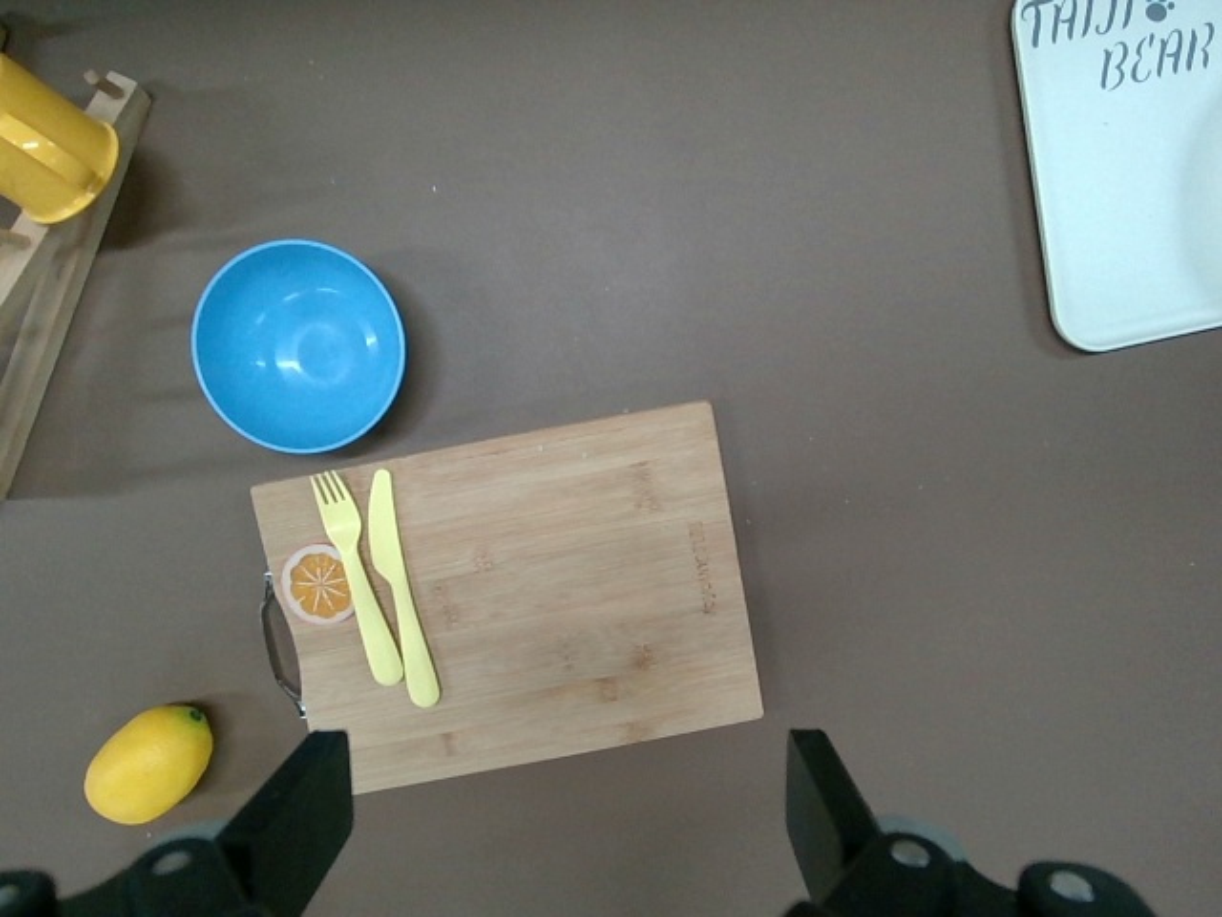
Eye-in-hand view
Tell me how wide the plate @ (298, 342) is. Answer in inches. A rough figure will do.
~5 inches.

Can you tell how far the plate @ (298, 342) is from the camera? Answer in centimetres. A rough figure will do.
~51 centimetres.

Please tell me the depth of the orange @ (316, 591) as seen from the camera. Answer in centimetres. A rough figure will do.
~52 centimetres.

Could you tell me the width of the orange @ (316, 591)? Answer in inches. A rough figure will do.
~2 inches.

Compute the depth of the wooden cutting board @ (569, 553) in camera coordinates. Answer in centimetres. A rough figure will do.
~53 centimetres.

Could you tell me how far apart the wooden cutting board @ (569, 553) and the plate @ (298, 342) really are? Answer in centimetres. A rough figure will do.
~24 centimetres.

